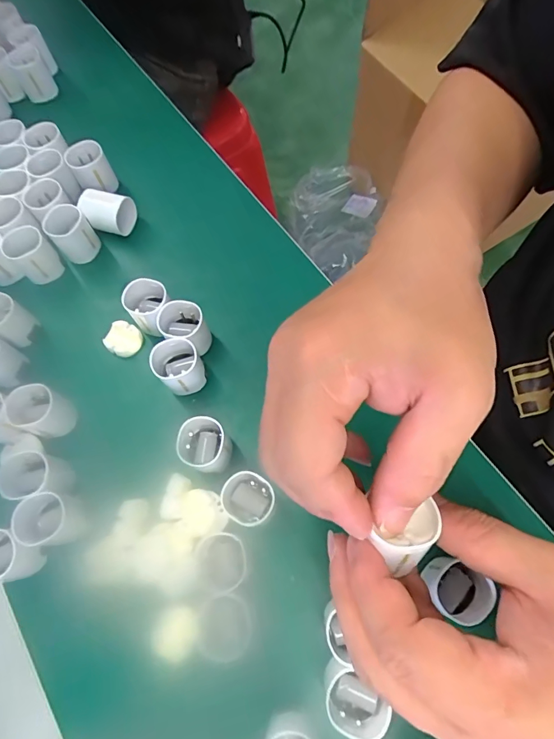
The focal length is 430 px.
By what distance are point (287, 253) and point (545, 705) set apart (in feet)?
0.953

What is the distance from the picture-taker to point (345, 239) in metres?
1.085

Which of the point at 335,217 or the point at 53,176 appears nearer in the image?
the point at 53,176

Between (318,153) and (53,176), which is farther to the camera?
(318,153)

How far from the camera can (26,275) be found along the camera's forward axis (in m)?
0.335

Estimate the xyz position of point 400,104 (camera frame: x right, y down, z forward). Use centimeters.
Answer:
(31.6, -68.1, 109.4)

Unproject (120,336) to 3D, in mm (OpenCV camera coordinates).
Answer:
(-115, -24, 313)

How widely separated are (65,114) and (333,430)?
0.477m

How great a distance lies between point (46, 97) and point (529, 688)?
0.553 meters

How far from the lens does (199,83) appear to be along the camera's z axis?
0.676 m

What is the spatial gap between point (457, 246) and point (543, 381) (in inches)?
4.67

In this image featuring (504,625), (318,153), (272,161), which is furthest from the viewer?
(318,153)

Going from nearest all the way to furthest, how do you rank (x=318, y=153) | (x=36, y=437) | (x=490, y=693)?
(x=490, y=693)
(x=36, y=437)
(x=318, y=153)

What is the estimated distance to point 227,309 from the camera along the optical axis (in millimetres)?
327

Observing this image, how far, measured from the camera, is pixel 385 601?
14.8 cm

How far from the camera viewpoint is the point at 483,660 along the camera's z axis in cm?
13.4

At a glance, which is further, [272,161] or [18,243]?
[272,161]

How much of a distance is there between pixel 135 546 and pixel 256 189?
81.3 cm

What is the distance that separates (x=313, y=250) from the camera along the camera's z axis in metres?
1.069

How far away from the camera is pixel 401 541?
6.46 inches

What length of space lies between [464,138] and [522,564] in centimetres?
22.5

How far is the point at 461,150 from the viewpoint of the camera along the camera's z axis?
241mm

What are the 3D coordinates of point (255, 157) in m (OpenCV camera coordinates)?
(-0.043, -0.420, 0.846)
